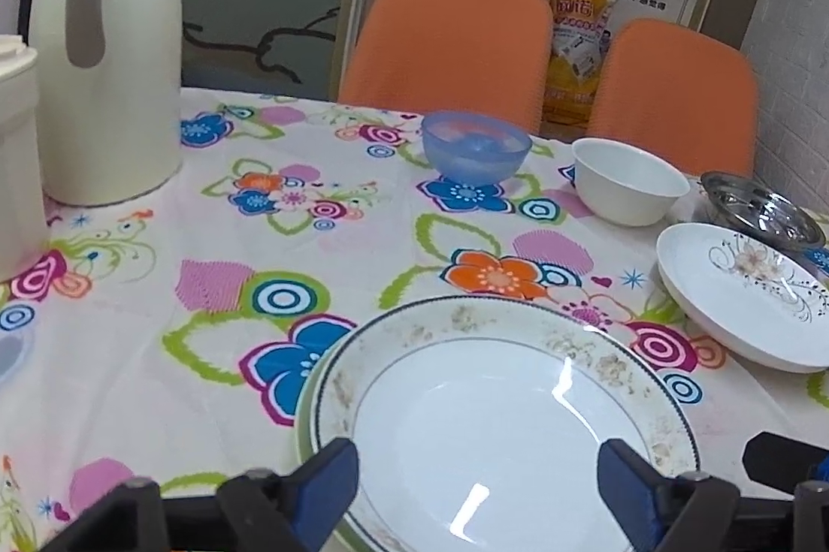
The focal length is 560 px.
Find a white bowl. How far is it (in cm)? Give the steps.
Location: (617, 188)
Endpoints: (576, 166), (673, 203)
Size in pixels = sqrt((673 - 576)^2 + (203 - 166)^2) = 104 px
Actual size ≈ 8.9 cm
Distance from the camera = focal length * actual size / size in pixels = 560 * 8.9 / 104 = 47.9 cm
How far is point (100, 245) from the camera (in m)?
0.309
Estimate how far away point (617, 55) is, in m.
0.971
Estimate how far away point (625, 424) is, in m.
0.277
